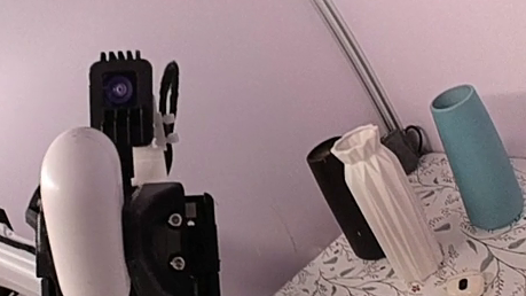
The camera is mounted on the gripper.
Question: If the image were spun a whole turn in its own plane, would the teal vase at 484,172 lie to the right or left of the black cylinder at 328,170?
Answer: right

Question: From the camera's view, would pushing the white ribbed vase at 377,180 on its left side make it slide toward the teal vase at 484,172?
Answer: yes

Question: Does the left side of the frame lie nearer to the white ribbed vase at 377,180 than the right side does?
Answer: no

